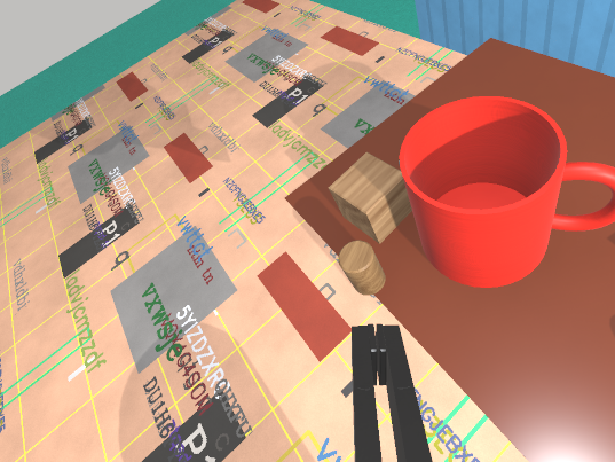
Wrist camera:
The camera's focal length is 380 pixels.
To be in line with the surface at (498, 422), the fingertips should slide 7.2 centimetres to the right.
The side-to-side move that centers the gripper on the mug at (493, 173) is 10.0 centimetres to the right.
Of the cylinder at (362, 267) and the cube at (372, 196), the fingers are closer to the cylinder.
